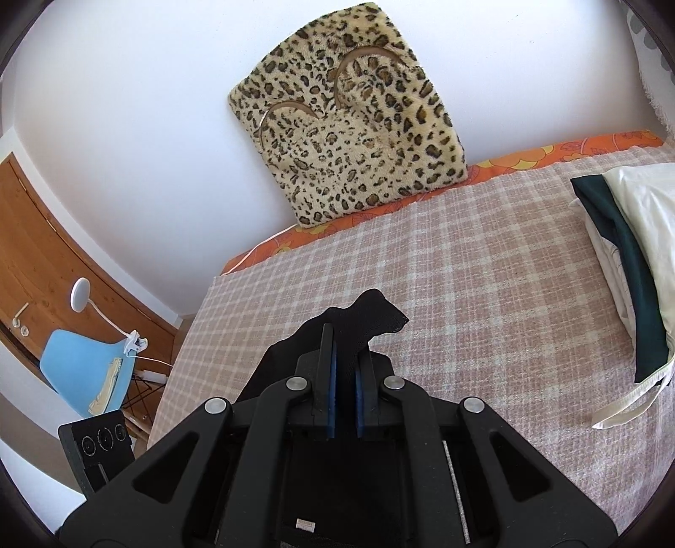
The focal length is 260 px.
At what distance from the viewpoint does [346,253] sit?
0.43 metres

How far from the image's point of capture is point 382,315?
13.3 centimetres

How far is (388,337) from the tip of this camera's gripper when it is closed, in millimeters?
168

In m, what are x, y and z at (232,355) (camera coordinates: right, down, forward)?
(-0.194, 0.160, 0.427)

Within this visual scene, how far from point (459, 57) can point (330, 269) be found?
456mm

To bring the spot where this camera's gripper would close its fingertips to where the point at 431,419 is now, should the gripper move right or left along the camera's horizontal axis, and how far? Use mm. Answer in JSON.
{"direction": "right", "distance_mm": 25}

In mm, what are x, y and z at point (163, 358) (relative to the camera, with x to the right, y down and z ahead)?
(-1211, 634, 1422)

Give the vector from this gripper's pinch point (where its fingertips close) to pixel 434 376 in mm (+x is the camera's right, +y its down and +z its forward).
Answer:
(91, 68, 93)

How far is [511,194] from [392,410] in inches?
13.91

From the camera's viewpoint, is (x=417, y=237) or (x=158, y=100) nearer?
(x=417, y=237)

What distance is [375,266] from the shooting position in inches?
14.69

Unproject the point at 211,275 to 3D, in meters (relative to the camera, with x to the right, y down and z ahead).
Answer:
(-0.569, 0.038, 1.060)

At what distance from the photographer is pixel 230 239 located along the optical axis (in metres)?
0.84

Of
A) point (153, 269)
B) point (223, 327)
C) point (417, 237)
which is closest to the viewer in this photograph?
point (417, 237)

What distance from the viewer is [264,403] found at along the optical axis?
0.07 meters

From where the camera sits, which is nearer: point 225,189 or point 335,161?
point 335,161

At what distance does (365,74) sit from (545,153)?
0.34 metres

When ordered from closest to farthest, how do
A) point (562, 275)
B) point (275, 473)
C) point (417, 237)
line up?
1. point (275, 473)
2. point (562, 275)
3. point (417, 237)

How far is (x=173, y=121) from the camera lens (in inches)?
20.16

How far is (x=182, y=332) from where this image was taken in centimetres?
158.1

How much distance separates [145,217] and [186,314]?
3.092 ft

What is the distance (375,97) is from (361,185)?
0.17 m

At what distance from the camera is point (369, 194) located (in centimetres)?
46.1

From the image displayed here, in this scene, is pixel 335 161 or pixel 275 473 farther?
pixel 335 161

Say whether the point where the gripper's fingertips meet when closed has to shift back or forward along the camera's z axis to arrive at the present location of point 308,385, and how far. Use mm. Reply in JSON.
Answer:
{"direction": "back", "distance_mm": 52}

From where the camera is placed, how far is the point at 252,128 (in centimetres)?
47.2

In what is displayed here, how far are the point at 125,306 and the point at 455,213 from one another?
1906 mm
